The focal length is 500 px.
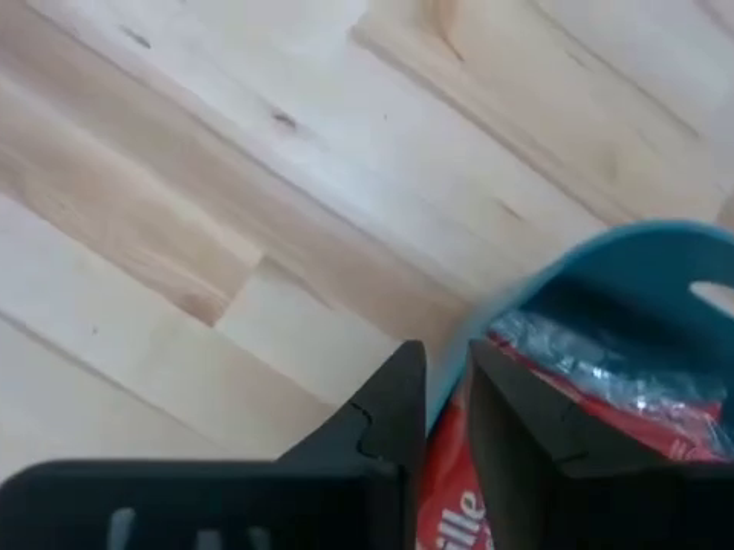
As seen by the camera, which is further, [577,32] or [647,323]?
[577,32]

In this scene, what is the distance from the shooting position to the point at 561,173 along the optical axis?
24.6cm

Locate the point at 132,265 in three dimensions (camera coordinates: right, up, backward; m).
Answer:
(-0.107, 0.005, -0.233)

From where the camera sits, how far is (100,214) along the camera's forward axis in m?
0.233

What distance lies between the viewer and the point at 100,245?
0.232m

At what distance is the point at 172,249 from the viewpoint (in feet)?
0.768

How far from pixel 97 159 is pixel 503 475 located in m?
0.231

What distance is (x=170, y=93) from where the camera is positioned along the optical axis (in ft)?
0.780

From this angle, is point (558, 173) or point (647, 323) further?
point (558, 173)

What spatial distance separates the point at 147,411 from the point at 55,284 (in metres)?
0.071

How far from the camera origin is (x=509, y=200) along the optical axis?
24.4 cm

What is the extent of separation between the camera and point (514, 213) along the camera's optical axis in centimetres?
24.4

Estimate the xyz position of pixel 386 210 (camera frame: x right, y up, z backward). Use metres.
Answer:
(0.010, 0.031, -0.241)

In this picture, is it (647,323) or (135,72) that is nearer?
(647,323)

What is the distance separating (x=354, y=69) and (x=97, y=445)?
0.695ft

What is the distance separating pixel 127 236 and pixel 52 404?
0.268 feet

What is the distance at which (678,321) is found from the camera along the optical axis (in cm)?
19.0
